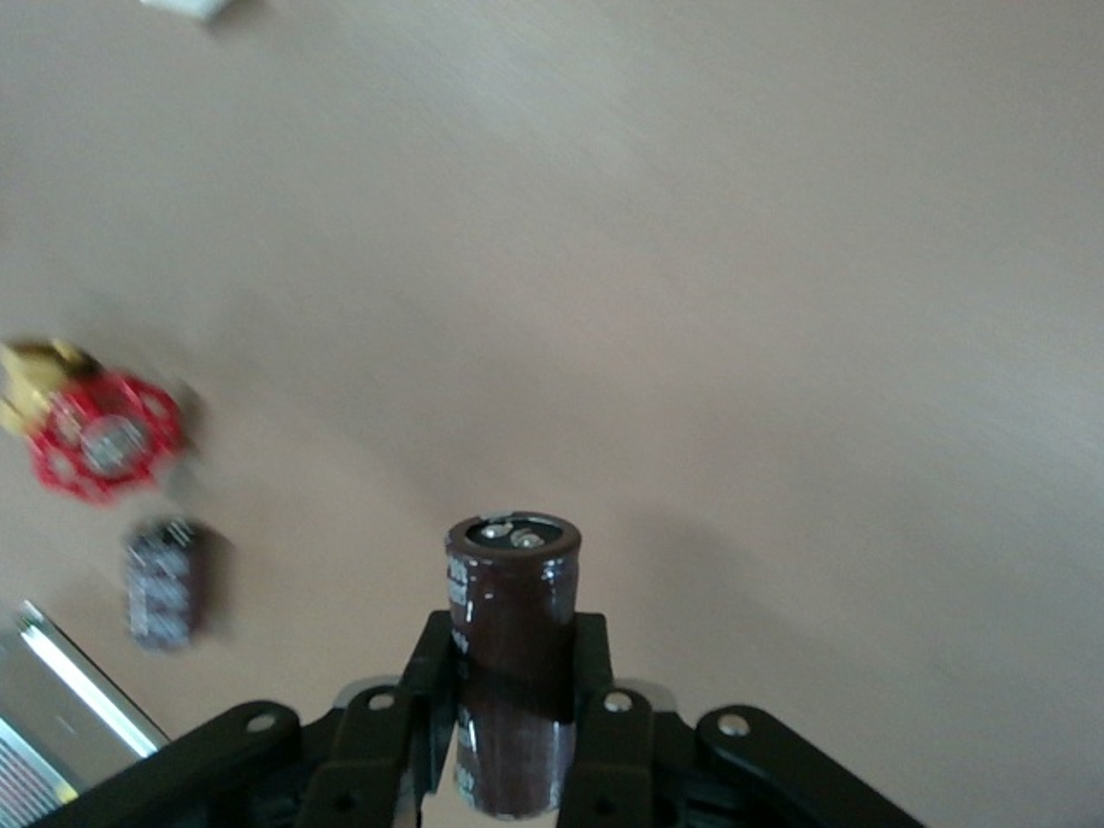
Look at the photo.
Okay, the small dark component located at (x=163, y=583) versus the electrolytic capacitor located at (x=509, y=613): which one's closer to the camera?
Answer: The electrolytic capacitor.
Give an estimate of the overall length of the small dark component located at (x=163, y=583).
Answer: 5.4 centimeters.
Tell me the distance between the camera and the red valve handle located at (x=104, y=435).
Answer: 24.2 centimeters.
